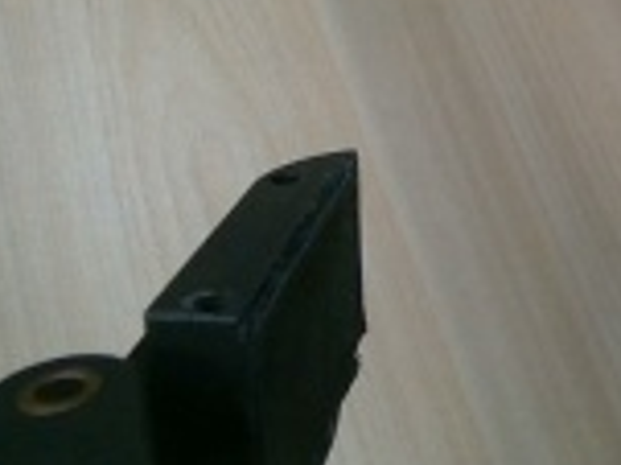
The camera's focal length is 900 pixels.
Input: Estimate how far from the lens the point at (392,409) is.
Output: 0.194 m
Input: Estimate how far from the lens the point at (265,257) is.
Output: 0.081 m
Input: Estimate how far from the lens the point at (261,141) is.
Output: 0.213 m
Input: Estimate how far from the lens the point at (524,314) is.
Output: 0.191 m
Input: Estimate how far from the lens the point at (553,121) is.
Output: 0.198 m
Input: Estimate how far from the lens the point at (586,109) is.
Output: 0.197 m
